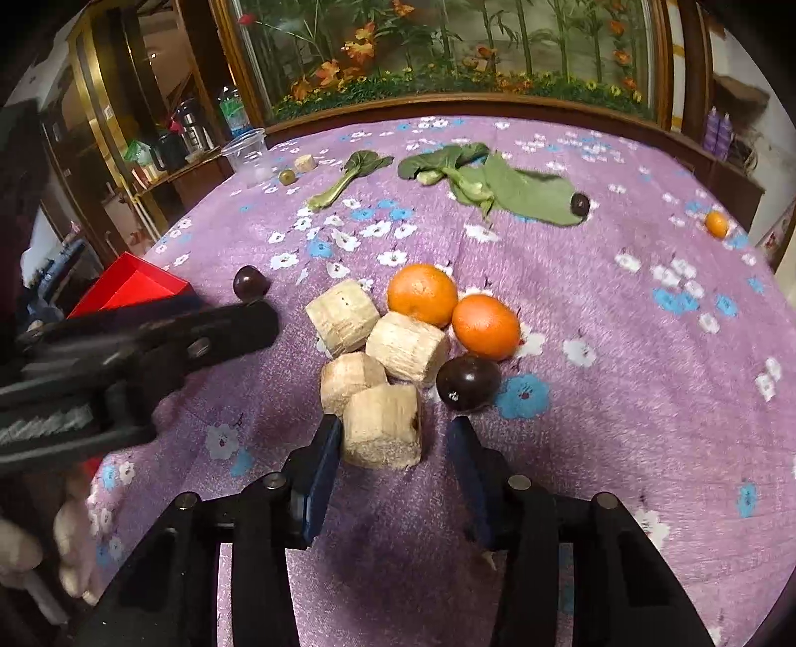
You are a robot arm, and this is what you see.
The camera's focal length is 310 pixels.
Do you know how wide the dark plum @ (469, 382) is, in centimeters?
My estimate is 2.7 cm.
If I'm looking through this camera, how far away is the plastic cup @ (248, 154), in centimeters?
Looks like 36.7 cm.
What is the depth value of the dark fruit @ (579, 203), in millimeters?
207 mm or so.
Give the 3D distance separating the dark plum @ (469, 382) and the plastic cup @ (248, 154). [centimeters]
Estimated: 47.1 cm.
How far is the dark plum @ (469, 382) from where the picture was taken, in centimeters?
11.7 cm from the camera.
